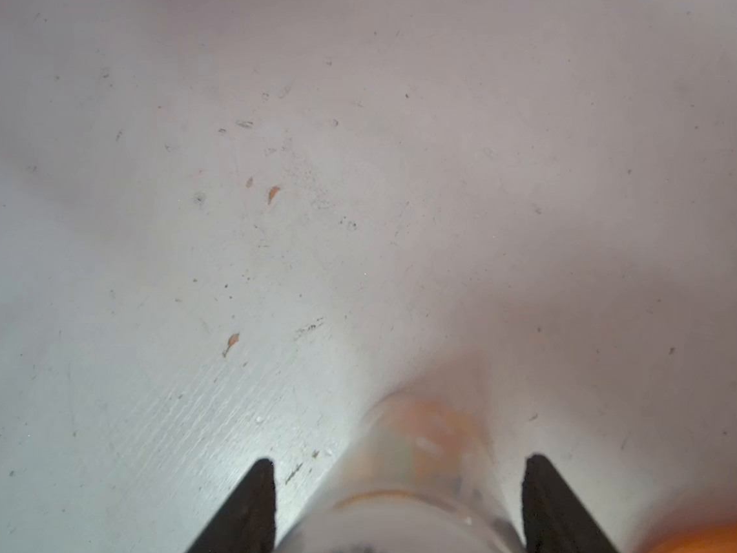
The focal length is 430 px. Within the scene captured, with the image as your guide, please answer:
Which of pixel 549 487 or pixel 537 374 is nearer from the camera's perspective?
pixel 549 487

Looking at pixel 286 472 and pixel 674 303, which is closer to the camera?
pixel 674 303

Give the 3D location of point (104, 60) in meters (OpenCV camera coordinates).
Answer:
(-0.130, -0.101, 0.220)

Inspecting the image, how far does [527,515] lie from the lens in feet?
0.310

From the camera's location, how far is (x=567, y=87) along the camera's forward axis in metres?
0.176

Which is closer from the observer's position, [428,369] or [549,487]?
[549,487]

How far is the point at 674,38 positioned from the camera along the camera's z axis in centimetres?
16.8

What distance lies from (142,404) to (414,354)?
0.119 m

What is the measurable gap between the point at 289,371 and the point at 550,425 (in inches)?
4.21

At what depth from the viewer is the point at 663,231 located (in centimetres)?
16.5

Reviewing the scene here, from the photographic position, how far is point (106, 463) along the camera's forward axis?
0.667 feet

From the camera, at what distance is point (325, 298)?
7.46 inches

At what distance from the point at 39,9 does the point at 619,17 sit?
11.33 inches

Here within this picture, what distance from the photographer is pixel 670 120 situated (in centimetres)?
16.7

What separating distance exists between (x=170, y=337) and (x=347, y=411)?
8.4 centimetres

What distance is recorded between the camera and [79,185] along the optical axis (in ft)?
0.711

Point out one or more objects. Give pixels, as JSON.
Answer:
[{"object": "jar", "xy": [409, 519]}]

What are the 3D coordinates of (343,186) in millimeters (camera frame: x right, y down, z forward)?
(-11, -38, 192)
